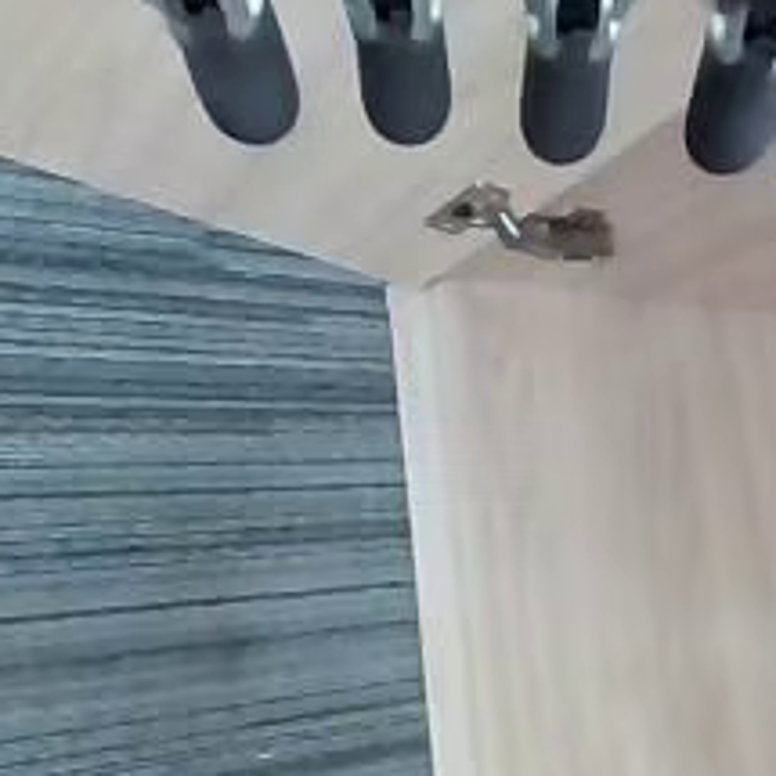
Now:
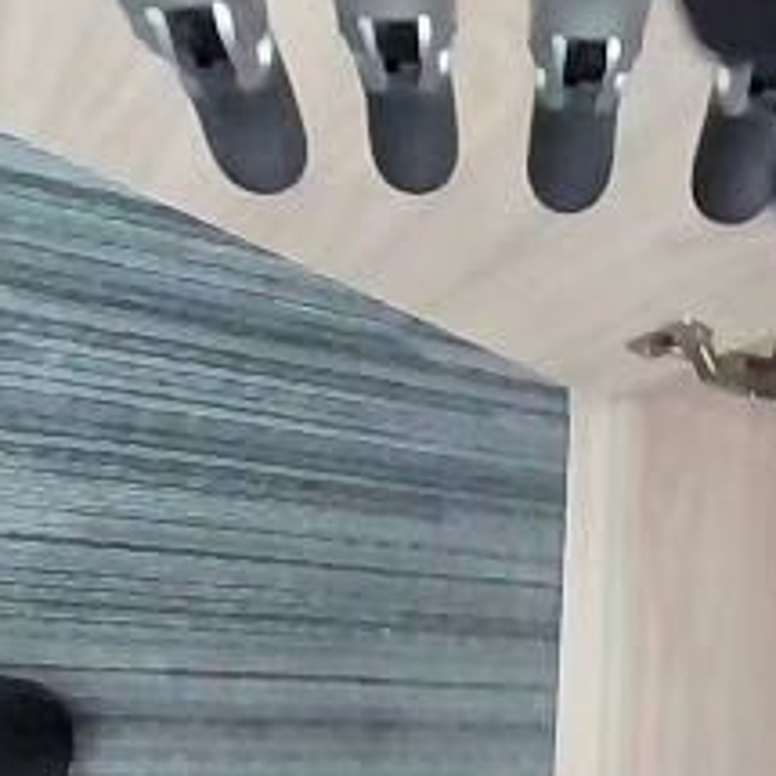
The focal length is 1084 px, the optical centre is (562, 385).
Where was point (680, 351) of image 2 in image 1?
[481, 221]
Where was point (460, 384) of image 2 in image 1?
[267, 292]
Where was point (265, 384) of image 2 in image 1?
[51, 313]
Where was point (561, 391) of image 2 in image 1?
[377, 288]
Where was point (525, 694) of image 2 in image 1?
[383, 593]
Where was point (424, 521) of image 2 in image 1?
[251, 434]
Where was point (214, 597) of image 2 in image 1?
[34, 538]
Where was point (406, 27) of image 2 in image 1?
on the gripper
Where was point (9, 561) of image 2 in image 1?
out of view
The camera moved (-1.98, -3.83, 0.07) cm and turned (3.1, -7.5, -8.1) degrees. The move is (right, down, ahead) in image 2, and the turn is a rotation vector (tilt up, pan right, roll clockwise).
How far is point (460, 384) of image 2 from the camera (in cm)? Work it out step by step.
In image 1: (267, 292)
Lens distortion: small
Without the rotation = (267, 292) rotated by (-3.1, 7.5, 8.1) degrees = (427, 323)
Disparity in y = 323 − 384 = -61 px
Pixels from centre = 323 − 385 = -62 px
Depth = (focal length × move down − pixels from centre × move ahead) / disparity = (1084 × (-3.83) − (-62) × 0.07) / (-61) = (-4151.72 − (-4.34)) / (-61) = -4147.38 / (-61) = 68.0 cm
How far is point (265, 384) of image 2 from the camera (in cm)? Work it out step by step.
In image 1: (51, 313)
Lens distortion: small
Without the rotation = (51, 313) rotated by (-3.1, 7.5, 8.1) degrees = (226, 316)
Disparity in y = 316 − 384 = -68 px
Pixels from centre = 316 − 385 = -69 px
Depth = (focal length × move down − pixels from centre × move ahead) / disparity = (1084 × (-3.83) − (-69) × 0.07) / (-68) = (-4151.72 − (-4.83)) / (-68) = -4146.89 / (-68) = 61.0 cm
